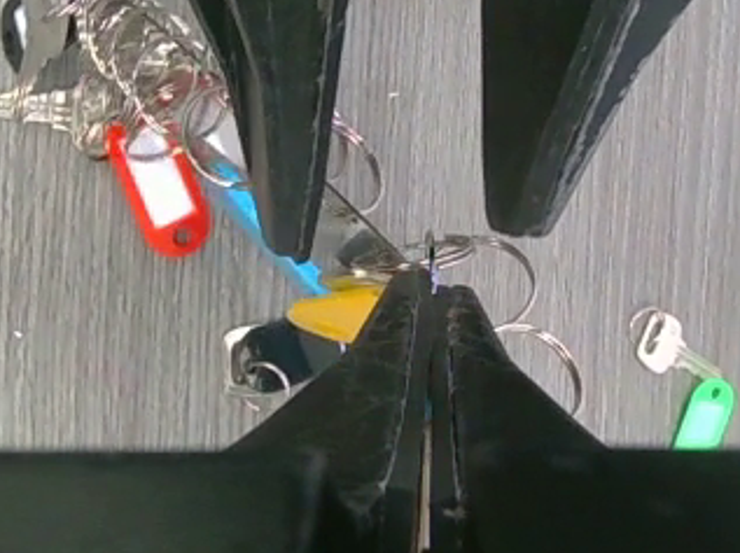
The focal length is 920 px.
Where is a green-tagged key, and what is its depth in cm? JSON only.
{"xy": [710, 407], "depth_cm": 39.7}
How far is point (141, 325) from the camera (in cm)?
28.6
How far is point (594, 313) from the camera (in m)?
0.372
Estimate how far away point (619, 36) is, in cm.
12.6
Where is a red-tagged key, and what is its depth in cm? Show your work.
Pixel: (155, 169)
Opposite edges: (138, 131), (190, 254)
Size in the image = √((190 - 138)² + (254 - 131)²) = 134 px
Actual size ≈ 4.3 cm
Distance = focal length · actual size / size in the image = 920 · 4.3 / 134 = 29.5 cm
